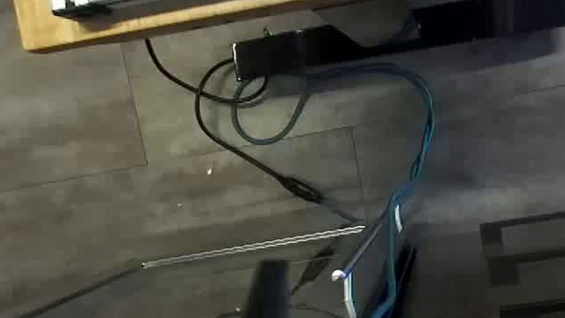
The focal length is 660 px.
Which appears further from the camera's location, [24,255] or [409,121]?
[24,255]

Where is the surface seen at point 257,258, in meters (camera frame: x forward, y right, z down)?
(1.117, -0.042, 0.170)

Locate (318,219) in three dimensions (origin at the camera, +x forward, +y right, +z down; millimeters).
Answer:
(1413, 78, 131)

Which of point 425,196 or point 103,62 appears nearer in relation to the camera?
point 425,196

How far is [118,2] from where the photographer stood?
59.7 centimetres

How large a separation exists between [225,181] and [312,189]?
0.196 meters

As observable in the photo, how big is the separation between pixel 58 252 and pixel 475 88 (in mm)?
1018

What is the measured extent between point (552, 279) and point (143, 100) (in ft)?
3.368

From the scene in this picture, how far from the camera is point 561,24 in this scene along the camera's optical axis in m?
1.215

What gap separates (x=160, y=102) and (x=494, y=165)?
0.730 meters

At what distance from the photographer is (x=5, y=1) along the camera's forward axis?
5.151 feet

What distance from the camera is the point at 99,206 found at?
60.95 inches

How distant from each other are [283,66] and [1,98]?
2.271ft

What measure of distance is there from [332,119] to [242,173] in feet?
0.758

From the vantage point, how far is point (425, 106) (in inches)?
52.56

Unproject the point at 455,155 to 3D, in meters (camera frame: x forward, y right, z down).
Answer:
(1.320, 0.353, -0.007)

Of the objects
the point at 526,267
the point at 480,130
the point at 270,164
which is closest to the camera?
the point at 526,267

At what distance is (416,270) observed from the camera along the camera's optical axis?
3.080 feet

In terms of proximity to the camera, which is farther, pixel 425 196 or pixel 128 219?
pixel 128 219

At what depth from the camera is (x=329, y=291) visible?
0.648 meters

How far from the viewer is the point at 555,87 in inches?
49.82

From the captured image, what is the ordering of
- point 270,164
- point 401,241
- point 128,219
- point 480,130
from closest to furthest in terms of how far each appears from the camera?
point 401,241 → point 480,130 → point 270,164 → point 128,219

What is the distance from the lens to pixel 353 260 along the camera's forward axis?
661mm
